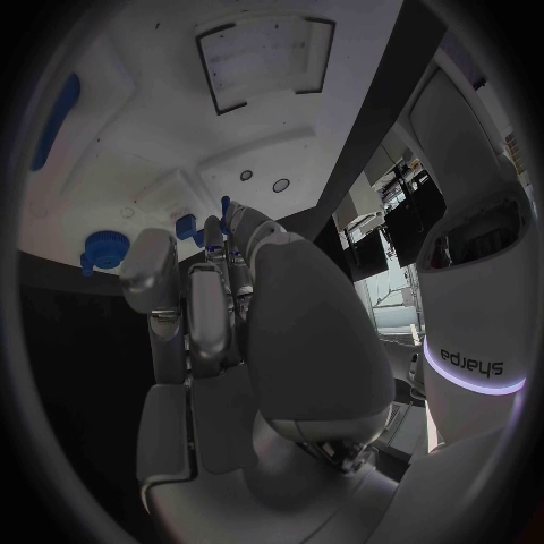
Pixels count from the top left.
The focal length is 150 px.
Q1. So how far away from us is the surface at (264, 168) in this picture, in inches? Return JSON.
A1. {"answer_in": 5.5}

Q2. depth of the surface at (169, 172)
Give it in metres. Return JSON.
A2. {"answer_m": 0.103}

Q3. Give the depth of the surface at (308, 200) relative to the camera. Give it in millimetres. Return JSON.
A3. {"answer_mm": 253}

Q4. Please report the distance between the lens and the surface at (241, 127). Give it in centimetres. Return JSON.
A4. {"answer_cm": 9.7}

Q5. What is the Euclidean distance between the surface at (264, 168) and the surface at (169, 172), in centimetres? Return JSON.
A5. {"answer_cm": 9.0}

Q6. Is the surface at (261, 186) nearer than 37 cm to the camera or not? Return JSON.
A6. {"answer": true}

